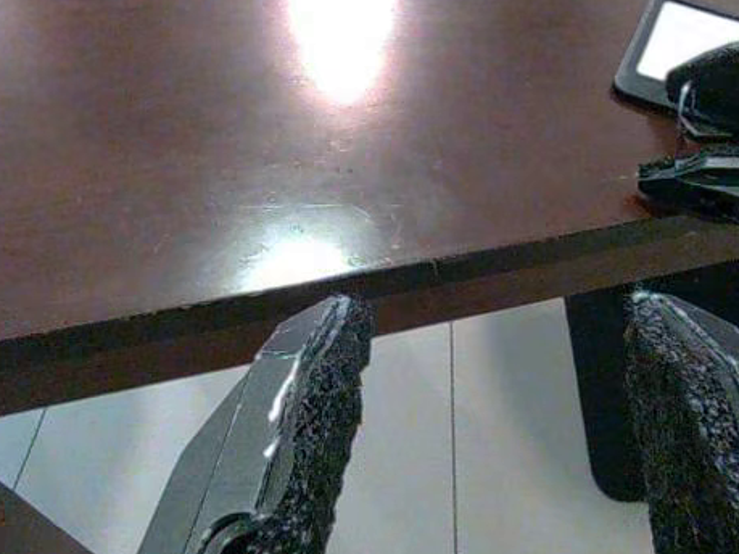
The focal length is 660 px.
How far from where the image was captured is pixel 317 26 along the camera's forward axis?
26.8 cm

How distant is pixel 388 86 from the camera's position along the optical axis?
0.250m

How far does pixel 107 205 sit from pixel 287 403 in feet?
0.510

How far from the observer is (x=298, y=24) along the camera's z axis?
26.8 cm

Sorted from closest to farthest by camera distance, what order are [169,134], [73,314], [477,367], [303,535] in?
[303,535] → [73,314] → [169,134] → [477,367]

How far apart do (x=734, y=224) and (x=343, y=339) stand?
0.179m

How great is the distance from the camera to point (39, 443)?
0.851 meters

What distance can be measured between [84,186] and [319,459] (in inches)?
6.56

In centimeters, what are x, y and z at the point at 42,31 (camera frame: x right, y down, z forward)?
(-12.5, -9.4, 25.3)

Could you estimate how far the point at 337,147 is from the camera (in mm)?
232

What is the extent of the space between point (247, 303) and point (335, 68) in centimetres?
10.8

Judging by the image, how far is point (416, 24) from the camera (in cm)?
27.2

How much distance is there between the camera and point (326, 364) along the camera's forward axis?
8.8 centimetres

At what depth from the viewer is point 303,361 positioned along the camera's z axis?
8.6 centimetres

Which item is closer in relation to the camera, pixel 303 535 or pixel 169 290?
pixel 303 535

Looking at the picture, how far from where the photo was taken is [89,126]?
22.8 centimetres

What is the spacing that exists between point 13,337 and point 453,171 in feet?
0.471

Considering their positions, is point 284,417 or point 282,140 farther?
point 282,140

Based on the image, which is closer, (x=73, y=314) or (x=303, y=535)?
(x=303, y=535)

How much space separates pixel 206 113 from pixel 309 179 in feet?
0.156

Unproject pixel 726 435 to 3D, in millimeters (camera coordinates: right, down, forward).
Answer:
(40, 18, 71)

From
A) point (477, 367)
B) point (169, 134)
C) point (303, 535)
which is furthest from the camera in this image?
point (477, 367)

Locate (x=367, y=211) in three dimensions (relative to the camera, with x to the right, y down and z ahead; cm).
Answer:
(-0.1, -2.2, 21.8)
